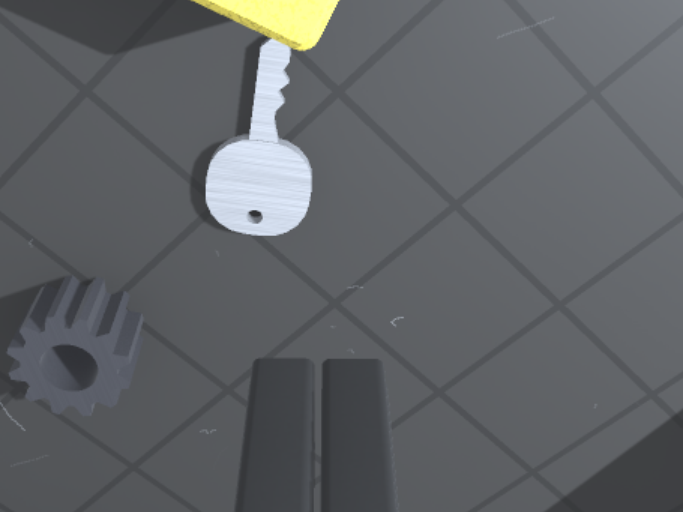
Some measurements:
> How far does the camera sit from the gear at 84,328?
About 22.2cm
> Is the key at 261,162 nearer the camera than the spot at pixel 317,352, or is it the reverse?
The key at 261,162
> Is it the case that the spot at pixel 227,35 lies farther from the camera than the spot at pixel 332,284?
No
> depth from camera for the spot at pixel 596,233
About 23.3cm
> Which one's further back, the spot at pixel 506,404 or the spot at pixel 526,98?
The spot at pixel 506,404
> how about the spot at pixel 57,224, is it farther than 10cm from the camera
Yes
